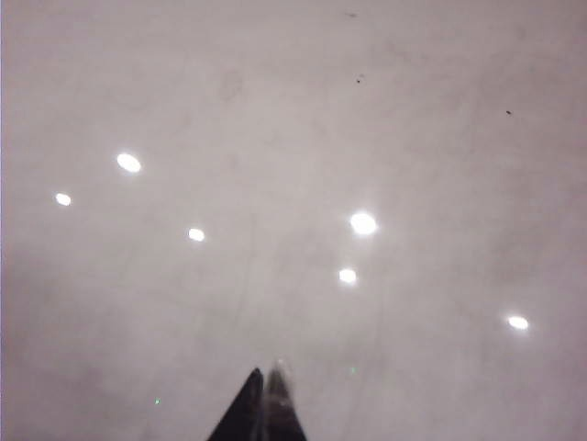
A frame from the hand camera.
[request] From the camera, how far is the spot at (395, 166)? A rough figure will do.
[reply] 31 cm.
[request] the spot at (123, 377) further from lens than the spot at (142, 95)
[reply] No.
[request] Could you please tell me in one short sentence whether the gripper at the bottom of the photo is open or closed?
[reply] The gripper appears to be closed, with its tips together.
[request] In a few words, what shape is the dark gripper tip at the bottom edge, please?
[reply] Roughly triangular, pointing upward
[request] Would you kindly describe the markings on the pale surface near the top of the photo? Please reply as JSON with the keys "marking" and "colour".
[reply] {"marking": "a few small specks", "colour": "dark"}
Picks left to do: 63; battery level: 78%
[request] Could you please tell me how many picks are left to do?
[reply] 63 picks
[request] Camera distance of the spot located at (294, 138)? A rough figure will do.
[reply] 33 cm.
